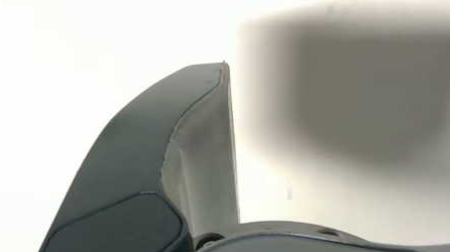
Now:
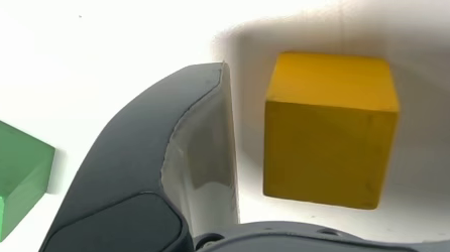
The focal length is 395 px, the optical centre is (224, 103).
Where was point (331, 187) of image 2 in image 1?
out of view
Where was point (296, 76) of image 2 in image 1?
out of view
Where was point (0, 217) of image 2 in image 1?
out of view
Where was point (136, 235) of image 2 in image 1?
on the gripper
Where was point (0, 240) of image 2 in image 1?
out of view
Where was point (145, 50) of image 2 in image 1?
out of view
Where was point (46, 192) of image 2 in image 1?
out of view
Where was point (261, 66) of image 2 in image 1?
out of view
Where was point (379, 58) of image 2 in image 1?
out of view
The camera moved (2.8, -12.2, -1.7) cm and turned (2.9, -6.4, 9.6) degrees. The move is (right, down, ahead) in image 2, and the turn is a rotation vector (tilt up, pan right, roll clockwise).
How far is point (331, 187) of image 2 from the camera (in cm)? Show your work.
Same point in image 1: out of view, so can't triangulate
Depth by eye ≈ 13.2 cm
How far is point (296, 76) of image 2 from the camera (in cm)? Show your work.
Same point in image 1: out of view, so can't triangulate
Depth by eye ≈ 13.6 cm
